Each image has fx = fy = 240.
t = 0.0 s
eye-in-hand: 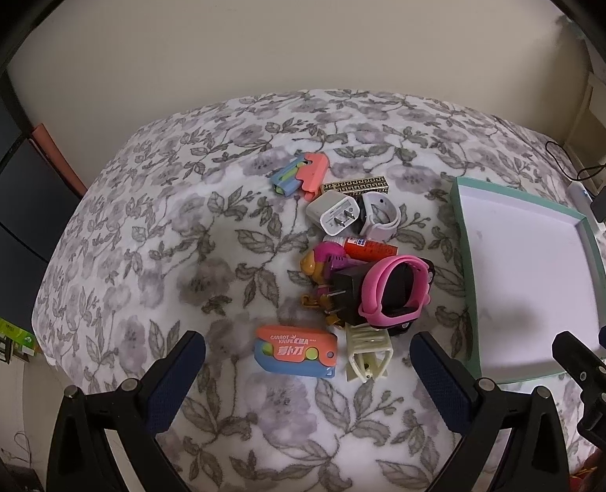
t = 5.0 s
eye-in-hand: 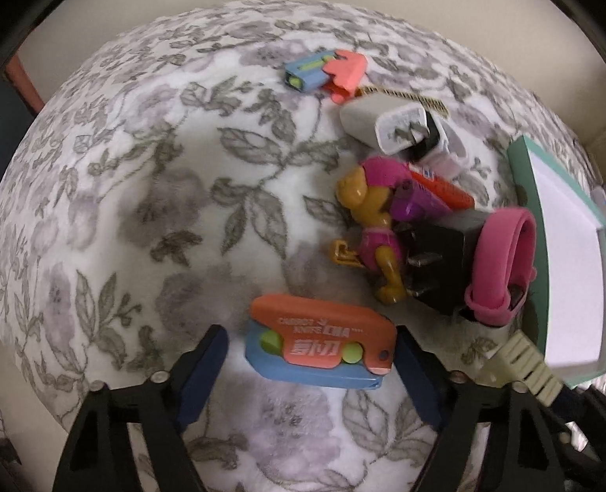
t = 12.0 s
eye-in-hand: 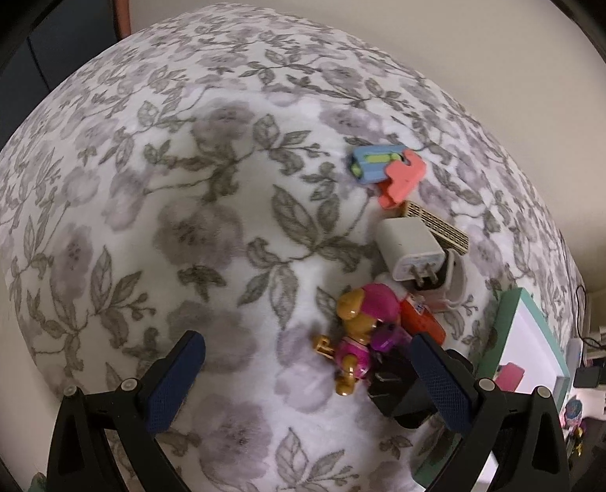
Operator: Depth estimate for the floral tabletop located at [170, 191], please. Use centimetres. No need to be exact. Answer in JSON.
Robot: {"value_cm": 18}
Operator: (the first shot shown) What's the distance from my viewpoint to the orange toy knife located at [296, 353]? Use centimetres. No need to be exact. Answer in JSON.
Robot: {"value_cm": 18}
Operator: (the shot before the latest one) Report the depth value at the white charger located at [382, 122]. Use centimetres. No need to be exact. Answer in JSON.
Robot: {"value_cm": 12}
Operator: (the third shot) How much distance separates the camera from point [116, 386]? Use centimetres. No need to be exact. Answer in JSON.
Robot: {"value_cm": 12}
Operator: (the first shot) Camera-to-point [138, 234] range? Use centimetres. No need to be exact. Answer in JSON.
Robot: {"value_cm": 32}
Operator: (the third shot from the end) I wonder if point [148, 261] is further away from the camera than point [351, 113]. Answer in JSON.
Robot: {"value": false}
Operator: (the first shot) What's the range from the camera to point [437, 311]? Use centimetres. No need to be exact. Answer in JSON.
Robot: {"value_cm": 20}
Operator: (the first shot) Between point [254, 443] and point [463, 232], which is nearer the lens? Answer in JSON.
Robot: {"value": "point [254, 443]"}
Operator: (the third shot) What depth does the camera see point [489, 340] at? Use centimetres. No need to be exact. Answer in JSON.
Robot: {"value_cm": 18}
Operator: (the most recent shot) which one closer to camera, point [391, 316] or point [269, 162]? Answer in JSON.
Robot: {"value": "point [391, 316]"}
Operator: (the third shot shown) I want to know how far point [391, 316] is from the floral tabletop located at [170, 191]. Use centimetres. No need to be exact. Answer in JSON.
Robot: {"value_cm": 19}
